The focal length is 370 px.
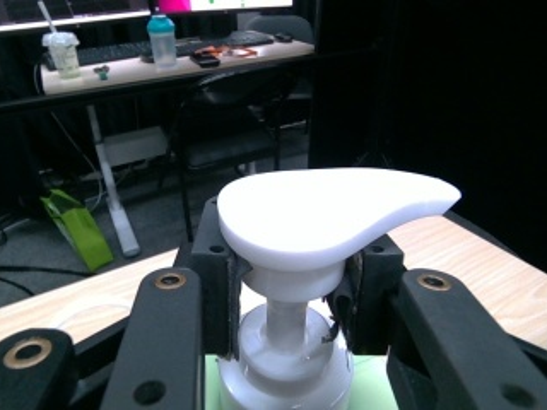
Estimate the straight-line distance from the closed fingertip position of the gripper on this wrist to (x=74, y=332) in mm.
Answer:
462

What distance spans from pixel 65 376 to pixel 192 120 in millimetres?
1302

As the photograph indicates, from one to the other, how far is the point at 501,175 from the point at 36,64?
1777 millimetres

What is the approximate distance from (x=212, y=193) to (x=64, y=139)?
31.37 inches

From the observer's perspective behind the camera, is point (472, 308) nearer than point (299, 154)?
Yes

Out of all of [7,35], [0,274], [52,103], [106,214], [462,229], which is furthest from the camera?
[106,214]

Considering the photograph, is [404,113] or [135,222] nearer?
[404,113]

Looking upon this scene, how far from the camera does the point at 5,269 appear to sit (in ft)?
4.693

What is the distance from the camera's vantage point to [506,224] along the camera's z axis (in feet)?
4.322

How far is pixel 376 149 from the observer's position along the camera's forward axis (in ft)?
5.309

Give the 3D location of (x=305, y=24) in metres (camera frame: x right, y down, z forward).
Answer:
(0.170, -0.985, 2.029)

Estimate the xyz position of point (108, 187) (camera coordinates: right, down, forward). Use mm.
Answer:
(-759, -82, 1647)

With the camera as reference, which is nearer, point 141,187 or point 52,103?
point 52,103

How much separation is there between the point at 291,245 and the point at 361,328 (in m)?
0.029

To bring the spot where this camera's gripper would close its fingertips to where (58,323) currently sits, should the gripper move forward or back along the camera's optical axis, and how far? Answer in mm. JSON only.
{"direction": "forward", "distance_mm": 357}

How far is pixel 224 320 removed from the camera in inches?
3.27

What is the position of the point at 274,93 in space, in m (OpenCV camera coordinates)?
(0.001, -0.403, 1.336)

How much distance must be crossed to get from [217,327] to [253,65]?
121.8 cm

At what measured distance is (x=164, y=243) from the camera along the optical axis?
1568 millimetres

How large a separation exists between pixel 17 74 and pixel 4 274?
79.2 centimetres

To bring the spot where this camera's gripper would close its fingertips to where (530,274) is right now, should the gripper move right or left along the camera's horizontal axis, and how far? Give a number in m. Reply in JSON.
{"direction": "right", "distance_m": 0.376}

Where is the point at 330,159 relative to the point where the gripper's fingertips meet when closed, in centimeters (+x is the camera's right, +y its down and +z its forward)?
(24.9, -20.8, 155.9)

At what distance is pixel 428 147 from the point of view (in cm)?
149.4

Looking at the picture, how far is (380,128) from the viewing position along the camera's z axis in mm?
1574

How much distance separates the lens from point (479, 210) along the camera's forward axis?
1.389 m

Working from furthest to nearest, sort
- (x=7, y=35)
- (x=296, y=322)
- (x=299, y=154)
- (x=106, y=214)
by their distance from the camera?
(x=299, y=154), (x=106, y=214), (x=7, y=35), (x=296, y=322)

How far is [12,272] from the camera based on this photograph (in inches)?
56.14
